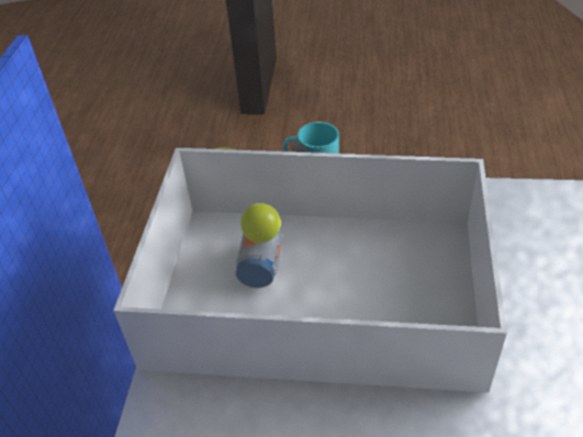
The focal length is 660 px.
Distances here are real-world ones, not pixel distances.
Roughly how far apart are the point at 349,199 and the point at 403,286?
216 millimetres

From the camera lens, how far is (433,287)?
1.239m

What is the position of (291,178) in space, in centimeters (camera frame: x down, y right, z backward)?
(-8.1, 0.0, -132.1)

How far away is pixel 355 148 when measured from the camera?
2945mm

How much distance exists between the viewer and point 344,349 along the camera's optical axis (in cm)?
103.8

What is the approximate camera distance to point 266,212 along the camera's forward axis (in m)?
1.194

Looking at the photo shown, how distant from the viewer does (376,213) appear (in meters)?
1.363

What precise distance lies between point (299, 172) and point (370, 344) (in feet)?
1.382

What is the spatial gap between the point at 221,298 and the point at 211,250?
0.125 metres

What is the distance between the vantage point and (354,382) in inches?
43.48

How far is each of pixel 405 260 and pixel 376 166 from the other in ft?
0.642

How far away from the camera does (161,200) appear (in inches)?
47.80

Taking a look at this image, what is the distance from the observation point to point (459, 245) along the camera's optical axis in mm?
1310

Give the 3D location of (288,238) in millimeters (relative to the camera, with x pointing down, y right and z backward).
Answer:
(42, -6, -1349)

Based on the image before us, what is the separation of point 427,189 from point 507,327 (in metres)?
0.310

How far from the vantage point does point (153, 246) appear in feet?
3.864

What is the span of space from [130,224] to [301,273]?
5.096ft

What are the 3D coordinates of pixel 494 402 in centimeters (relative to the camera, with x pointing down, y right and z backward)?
(30.2, 33.4, -106.7)
